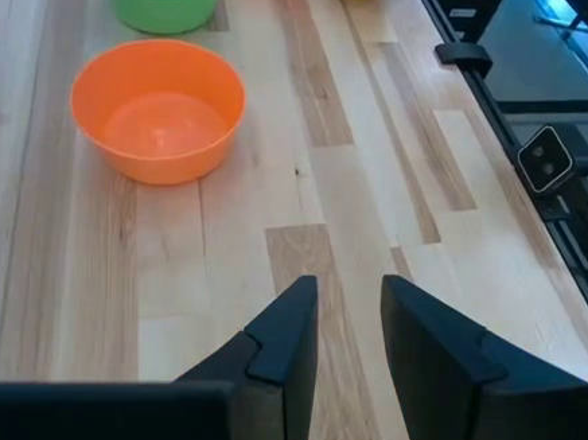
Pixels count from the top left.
Question: Sideways direction to move the gripper toward the plain red-orange round bowl located at (158, 96)?
Answer: Left.

Question: Which side of the green mini bowl located at (164, 4) are the gripper jaws on in the image, right or left?
Answer: Right.

Question: Considering only the image's vertical axis, to reach the plain red-orange round bowl located at (158, 96), which way does the green mini bowl located at (164, 4) need to move?
Answer: Down.

